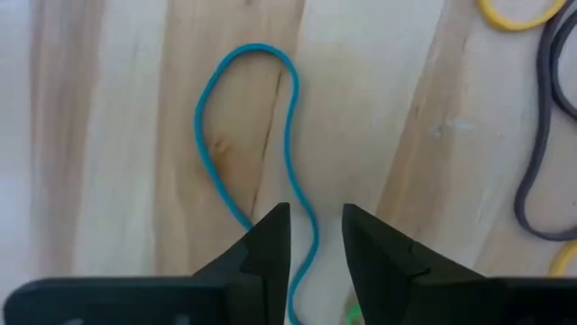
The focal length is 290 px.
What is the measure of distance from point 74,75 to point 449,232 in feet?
0.50

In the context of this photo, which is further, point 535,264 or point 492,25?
point 535,264

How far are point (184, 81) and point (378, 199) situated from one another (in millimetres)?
83

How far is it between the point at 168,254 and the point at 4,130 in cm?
7.4

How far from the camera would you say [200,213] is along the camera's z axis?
4.51 inches

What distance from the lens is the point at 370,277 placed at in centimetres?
8.0

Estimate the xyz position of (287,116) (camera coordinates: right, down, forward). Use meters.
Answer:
(-0.001, -0.017, 0.104)

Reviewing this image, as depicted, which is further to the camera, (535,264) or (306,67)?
(535,264)

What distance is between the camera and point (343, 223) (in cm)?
10.5

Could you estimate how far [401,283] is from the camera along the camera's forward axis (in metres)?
0.06

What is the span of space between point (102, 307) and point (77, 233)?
103 millimetres

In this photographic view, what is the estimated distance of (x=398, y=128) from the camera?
0.10 meters

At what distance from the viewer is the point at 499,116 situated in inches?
4.10

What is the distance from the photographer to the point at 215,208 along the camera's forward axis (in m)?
0.11

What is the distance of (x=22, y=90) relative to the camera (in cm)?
10.2

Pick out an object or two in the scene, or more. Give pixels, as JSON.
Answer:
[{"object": "teal rubber band", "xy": [288, 135]}]

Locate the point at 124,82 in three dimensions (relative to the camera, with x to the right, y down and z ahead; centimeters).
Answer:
(-5.8, -2.9, 10.1)

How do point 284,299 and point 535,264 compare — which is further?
point 535,264
